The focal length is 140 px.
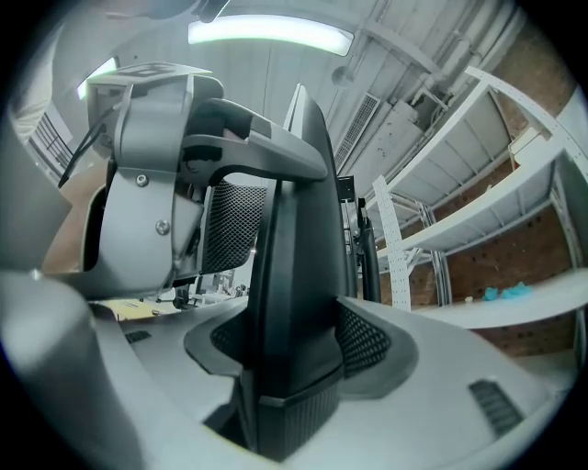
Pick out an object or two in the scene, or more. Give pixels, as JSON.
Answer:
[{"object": "thick black casing", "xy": [295, 274]}]

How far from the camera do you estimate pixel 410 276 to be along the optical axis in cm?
111.8

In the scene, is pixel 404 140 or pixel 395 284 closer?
pixel 395 284

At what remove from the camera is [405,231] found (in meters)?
1.257

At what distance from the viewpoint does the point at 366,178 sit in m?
1.626

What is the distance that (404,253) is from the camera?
664 millimetres

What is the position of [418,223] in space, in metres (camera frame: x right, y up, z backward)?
(1.189, 0.086, -1.101)

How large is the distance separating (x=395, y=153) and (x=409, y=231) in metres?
0.865

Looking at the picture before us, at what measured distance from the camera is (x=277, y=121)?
4.466ft

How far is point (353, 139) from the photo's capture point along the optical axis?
4.015 ft

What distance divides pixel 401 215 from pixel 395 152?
2.336ft

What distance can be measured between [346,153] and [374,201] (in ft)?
2.527

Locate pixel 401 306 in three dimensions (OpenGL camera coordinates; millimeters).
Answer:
(561, -401, -592)

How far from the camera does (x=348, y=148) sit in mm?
1326

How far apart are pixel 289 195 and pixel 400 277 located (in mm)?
851

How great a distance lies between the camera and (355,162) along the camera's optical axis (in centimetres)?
146.6
